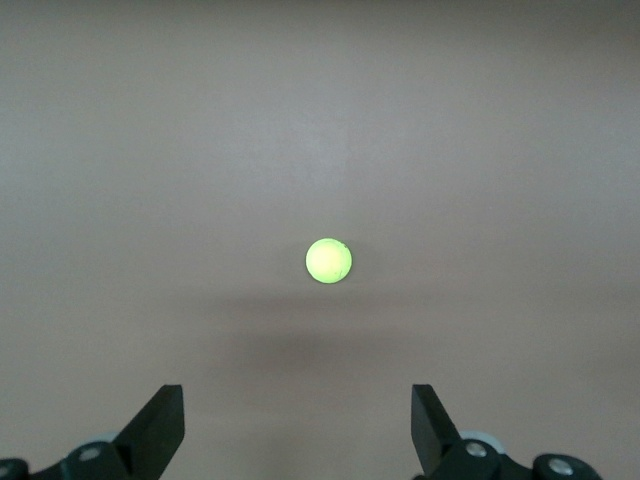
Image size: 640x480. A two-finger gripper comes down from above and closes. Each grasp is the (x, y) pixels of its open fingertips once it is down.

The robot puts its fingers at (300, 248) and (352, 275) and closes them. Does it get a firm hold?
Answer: Yes

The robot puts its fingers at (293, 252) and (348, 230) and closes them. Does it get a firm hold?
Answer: No

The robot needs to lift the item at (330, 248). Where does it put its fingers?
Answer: [[300, 264], [356, 253]]

